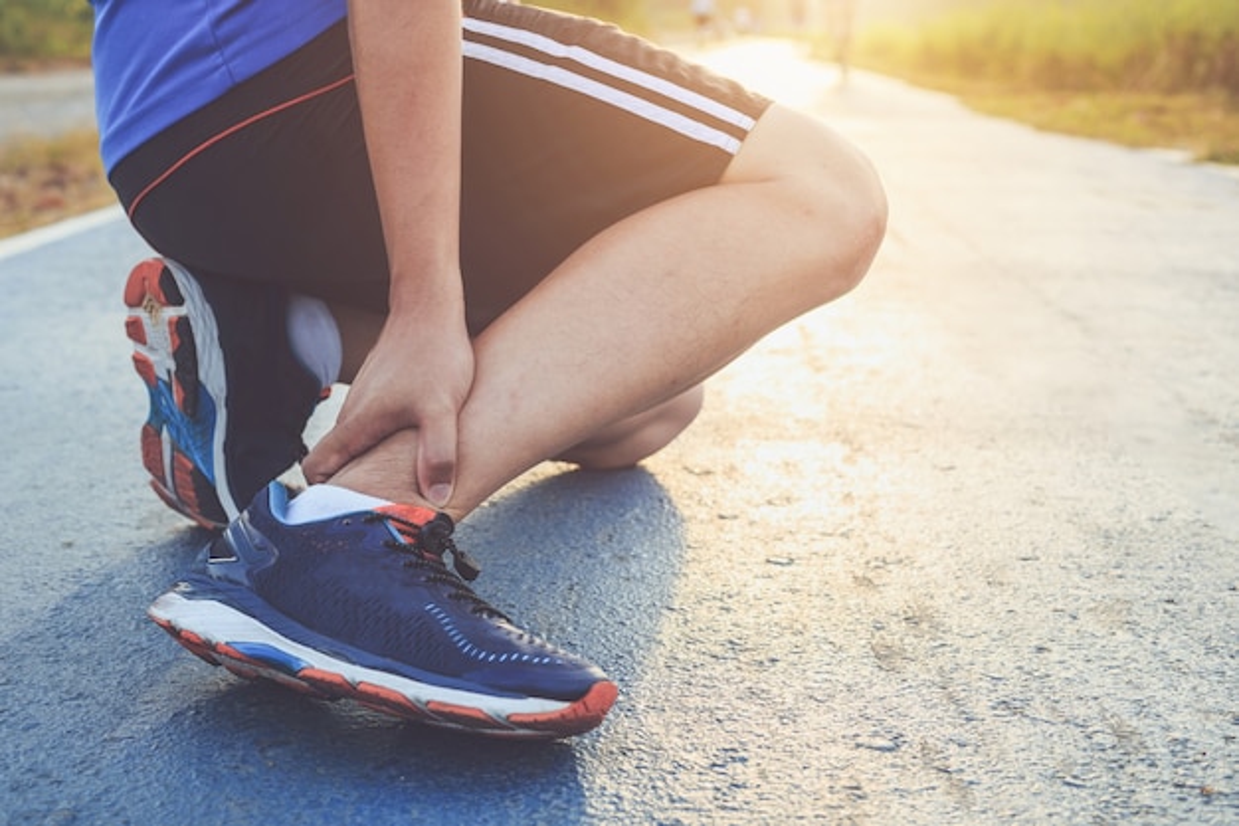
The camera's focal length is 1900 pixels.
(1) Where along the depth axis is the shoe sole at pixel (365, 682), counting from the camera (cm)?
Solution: about 110.7 cm
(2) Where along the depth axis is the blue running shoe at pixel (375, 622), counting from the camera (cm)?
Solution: about 114.0 cm
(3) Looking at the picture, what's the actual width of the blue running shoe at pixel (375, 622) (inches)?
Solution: about 4.7 in
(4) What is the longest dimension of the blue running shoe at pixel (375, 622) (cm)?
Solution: about 26.1 cm
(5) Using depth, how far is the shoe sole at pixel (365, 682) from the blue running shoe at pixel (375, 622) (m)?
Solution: about 0.045 m
